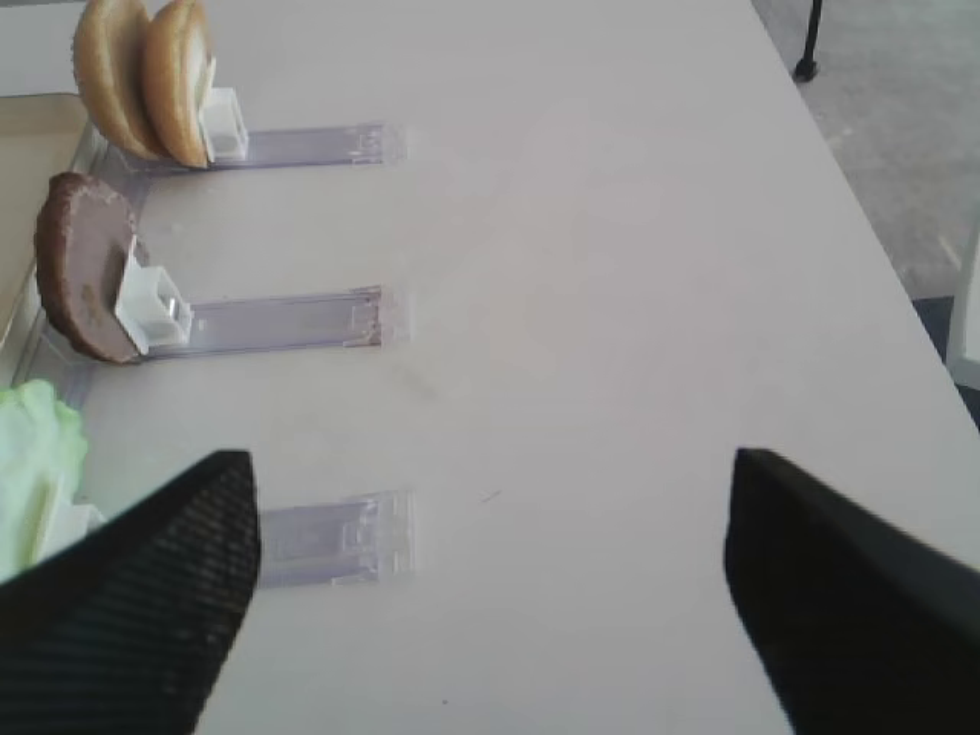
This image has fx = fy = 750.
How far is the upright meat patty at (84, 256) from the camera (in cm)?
31.7
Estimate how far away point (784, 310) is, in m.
0.383
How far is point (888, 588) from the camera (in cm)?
7.9
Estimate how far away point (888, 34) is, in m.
1.968
